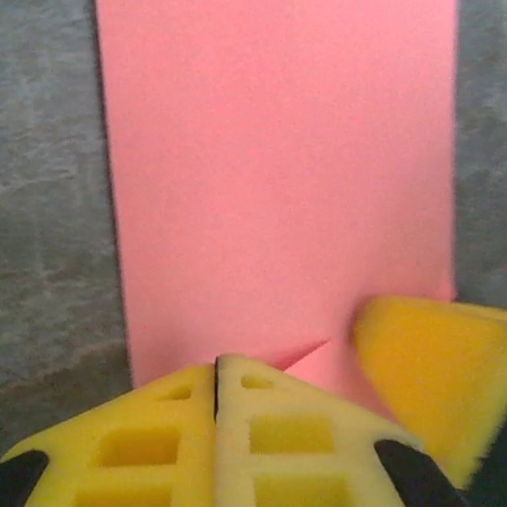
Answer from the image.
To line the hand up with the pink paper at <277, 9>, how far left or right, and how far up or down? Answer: right by 10 millimeters; up by 59 millimeters
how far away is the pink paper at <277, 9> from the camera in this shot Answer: 107 millimeters
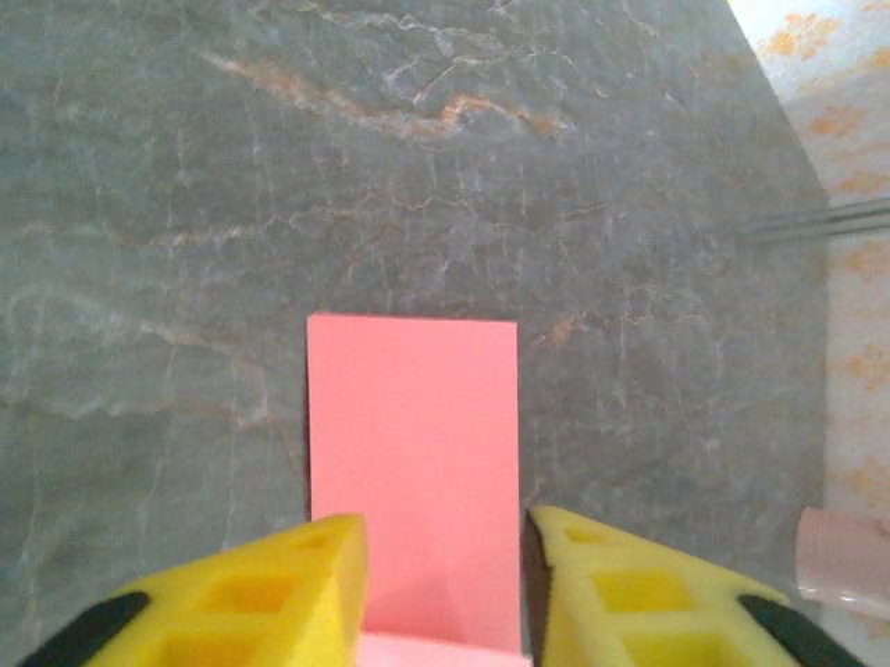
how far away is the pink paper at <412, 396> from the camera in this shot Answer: 199 millimeters
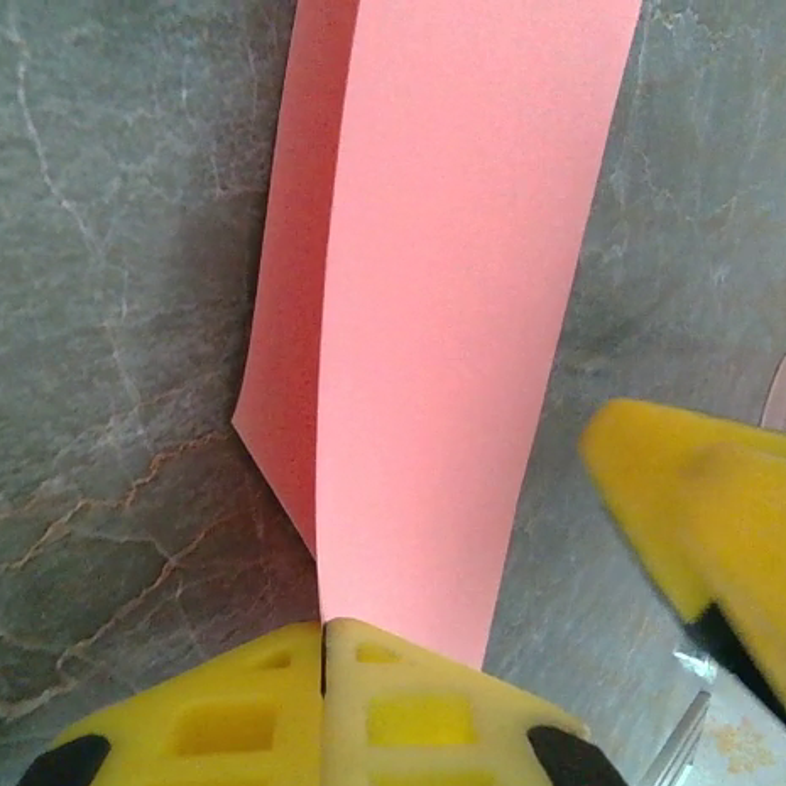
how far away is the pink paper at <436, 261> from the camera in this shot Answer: 124 millimeters
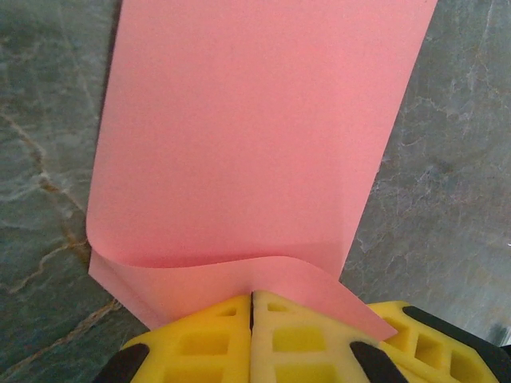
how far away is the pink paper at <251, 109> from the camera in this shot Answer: 83 millimeters
